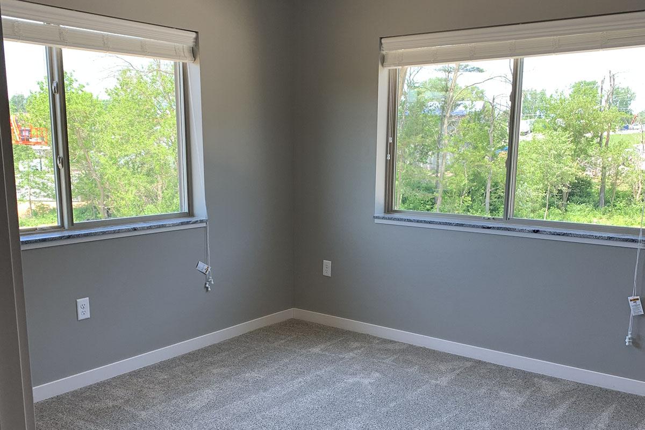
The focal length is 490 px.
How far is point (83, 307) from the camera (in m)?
2.666
